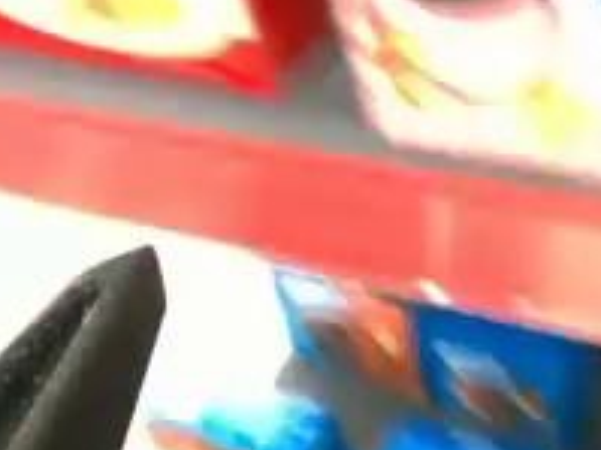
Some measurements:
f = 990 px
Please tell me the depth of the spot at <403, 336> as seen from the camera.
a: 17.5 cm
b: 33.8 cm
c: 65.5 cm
c: 65.5 cm
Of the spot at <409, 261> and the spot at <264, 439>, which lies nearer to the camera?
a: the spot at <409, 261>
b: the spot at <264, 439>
a: the spot at <409, 261>
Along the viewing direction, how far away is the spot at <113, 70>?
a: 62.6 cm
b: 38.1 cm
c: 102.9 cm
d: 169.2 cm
b: 38.1 cm
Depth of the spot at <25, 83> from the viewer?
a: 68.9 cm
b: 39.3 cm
b: 39.3 cm
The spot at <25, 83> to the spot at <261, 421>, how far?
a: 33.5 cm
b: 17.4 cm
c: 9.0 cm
a: 33.5 cm
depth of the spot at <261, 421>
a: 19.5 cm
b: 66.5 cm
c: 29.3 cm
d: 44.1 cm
b: 66.5 cm
